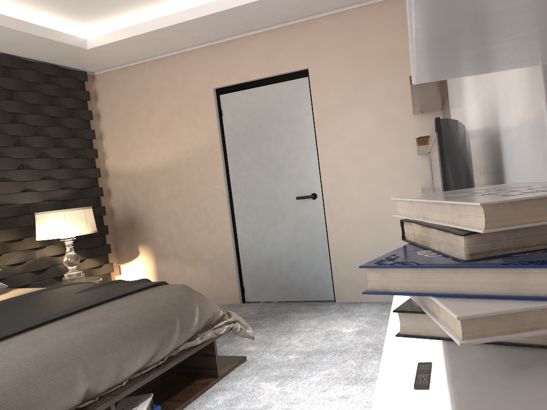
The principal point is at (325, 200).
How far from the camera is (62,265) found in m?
4.35

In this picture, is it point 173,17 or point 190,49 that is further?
point 190,49

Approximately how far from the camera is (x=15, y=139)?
4089mm

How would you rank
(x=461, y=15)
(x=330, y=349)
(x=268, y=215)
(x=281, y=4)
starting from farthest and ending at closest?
(x=268, y=215), (x=281, y=4), (x=330, y=349), (x=461, y=15)

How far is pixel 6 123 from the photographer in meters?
4.01

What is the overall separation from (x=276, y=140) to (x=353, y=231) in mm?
1108

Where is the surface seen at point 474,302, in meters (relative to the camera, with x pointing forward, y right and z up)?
(0.35, 0.11, -0.08)

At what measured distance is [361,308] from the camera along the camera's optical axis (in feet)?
12.9

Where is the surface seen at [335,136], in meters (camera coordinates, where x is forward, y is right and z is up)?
(4.08, 0.09, 0.56)

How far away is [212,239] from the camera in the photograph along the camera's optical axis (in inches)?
182

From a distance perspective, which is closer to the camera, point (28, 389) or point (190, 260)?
point (28, 389)

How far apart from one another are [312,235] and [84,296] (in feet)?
7.06

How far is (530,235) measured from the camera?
382 millimetres

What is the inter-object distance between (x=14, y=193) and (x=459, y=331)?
4616 millimetres

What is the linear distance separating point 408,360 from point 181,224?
11.5 ft

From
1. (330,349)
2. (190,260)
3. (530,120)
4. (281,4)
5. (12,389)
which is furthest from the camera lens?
(190,260)

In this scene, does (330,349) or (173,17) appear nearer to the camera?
(330,349)

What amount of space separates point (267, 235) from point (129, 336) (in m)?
2.30

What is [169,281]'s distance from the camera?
4870 mm

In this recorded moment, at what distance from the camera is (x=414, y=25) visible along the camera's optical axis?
1.39 feet

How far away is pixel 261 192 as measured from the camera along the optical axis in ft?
14.6

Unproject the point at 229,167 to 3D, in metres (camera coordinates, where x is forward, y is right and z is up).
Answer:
(4.56, -0.92, 0.31)

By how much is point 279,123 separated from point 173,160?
1220 millimetres
